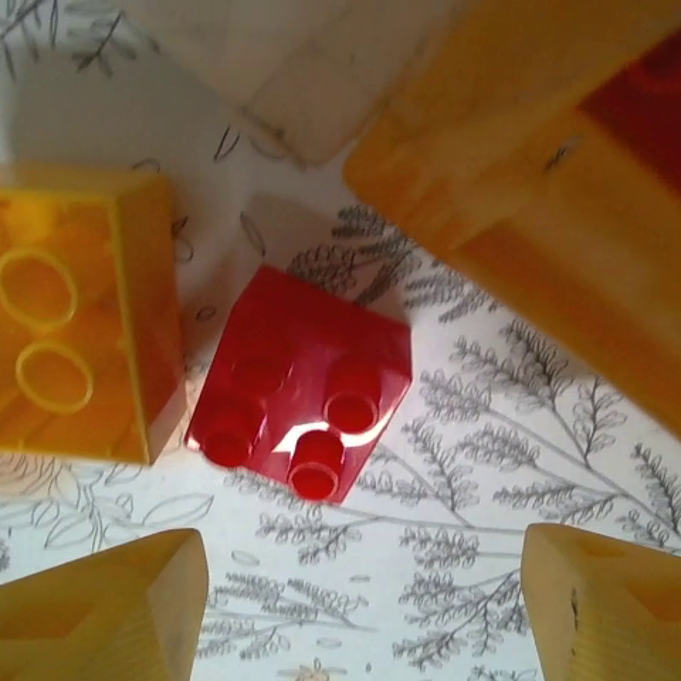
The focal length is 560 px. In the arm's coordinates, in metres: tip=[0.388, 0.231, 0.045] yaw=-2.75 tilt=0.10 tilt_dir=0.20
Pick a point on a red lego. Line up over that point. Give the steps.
Red lego: at (311, 375)
Going straight down, the gripper lands at: (375, 447)
Offset right in the image ≈ -0.009 m
Offset up in the image ≈ 0.028 m
Image right, in the arm's axes = (cos(yaw), sin(yaw)) = (cos(-2.75), sin(-2.75)) = (-0.924, -0.382)
Image up, in the arm's axes = (-sin(yaw), cos(yaw)) = (0.382, -0.924)
Move = offset right * image right + offset up * image up = -0.009 * (-0.924, -0.382) + 0.028 * (0.382, -0.924) = (0.019, -0.022) m
Goal = tip + move = (0.388, 0.231) + (0.019, -0.022) = (0.407, 0.209) m
Distance to move = sqrt(0.019^2 + (-0.022)^2) = 0.029 m
Lined up to begin with (within 0.02 m)? 0.029 >= 0.02, so no
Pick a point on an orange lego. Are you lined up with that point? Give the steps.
Orange lego: at (48, 258)
Going straight down, the gripper lands at: (375, 447)
Offset right in the image ≈ -0.048 m
Offset up in the image ≈ 0.048 m
Image right, in the arm's axes = (cos(yaw), sin(yaw)) = (cos(-2.75), sin(-2.75)) = (-0.924, -0.382)
Image up, in the arm's axes = (-sin(yaw), cos(yaw)) = (0.382, -0.924)
Move = offset right * image right + offset up * image up = -0.048 * (-0.924, -0.382) + 0.048 * (0.382, -0.924) = (0.063, -0.026) m
Goal = tip + move = (0.388, 0.231) + (0.063, -0.026) = (0.451, 0.205) m
Distance to move = sqrt(0.063^2 + (-0.026)^2) = 0.068 m
Lined up (within 0.02 m)? 0.068 >= 0.02, so no
